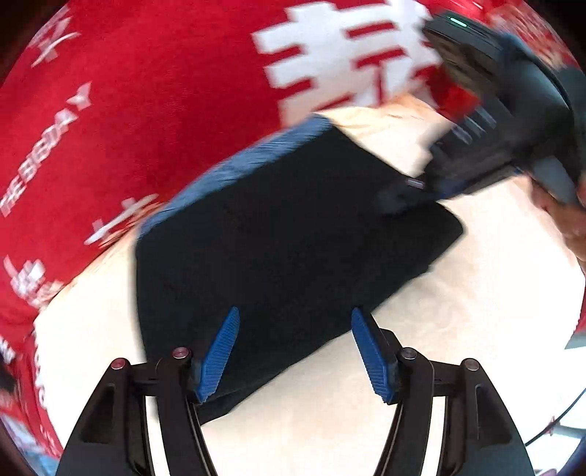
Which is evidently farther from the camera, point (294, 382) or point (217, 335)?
point (294, 382)

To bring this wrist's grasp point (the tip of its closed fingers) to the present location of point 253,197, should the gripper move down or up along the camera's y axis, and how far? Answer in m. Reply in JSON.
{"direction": "up", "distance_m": 0.077}

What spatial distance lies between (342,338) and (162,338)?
0.153 meters

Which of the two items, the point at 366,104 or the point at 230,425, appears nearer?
the point at 230,425

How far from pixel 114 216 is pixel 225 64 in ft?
0.833

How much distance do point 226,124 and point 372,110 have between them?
21.7 cm

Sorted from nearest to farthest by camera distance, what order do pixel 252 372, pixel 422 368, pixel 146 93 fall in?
pixel 422 368 → pixel 252 372 → pixel 146 93

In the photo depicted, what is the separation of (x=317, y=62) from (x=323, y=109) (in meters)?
0.076

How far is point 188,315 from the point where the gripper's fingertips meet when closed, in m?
0.089

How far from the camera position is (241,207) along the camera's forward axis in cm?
19.3

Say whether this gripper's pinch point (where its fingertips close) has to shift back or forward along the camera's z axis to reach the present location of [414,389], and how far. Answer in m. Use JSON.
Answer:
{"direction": "back", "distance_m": 0.079}

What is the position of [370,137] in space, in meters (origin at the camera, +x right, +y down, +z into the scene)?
(0.102, -0.147, 0.268)

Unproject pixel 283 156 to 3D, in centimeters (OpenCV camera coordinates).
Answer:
(-1.1, -8.7, 20.8)

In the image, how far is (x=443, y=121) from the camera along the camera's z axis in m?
0.267

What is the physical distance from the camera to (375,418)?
0.142 metres

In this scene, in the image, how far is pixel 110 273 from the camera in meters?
0.292

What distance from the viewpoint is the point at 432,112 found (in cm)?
27.7

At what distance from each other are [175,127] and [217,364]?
257 mm

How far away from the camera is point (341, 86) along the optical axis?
25.5 centimetres

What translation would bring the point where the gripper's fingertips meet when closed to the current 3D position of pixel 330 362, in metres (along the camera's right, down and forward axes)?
(0.031, 0.065, 0.043)

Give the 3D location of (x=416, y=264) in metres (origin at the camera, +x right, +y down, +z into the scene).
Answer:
(0.089, 0.013, 0.148)

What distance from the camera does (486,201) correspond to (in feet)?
0.673

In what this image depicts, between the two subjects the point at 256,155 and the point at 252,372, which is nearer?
the point at 252,372

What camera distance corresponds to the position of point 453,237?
143 millimetres

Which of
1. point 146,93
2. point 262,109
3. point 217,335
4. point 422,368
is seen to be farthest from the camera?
point 262,109

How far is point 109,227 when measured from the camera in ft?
0.854

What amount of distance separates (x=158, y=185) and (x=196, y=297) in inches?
7.47
